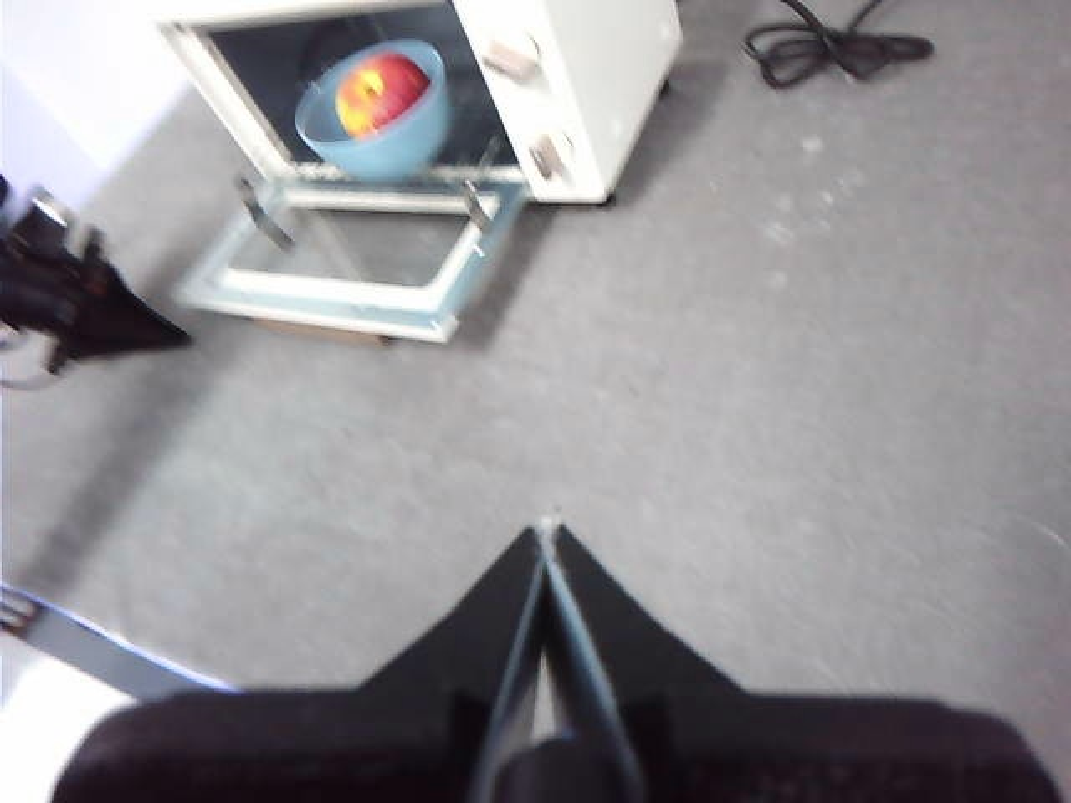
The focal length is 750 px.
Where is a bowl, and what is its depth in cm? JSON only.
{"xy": [372, 138], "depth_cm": 52.8}
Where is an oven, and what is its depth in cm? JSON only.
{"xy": [586, 69], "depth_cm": 52.6}
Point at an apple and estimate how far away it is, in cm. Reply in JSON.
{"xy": [382, 92], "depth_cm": 54.5}
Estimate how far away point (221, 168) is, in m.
0.85
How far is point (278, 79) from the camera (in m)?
0.64
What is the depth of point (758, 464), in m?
0.45
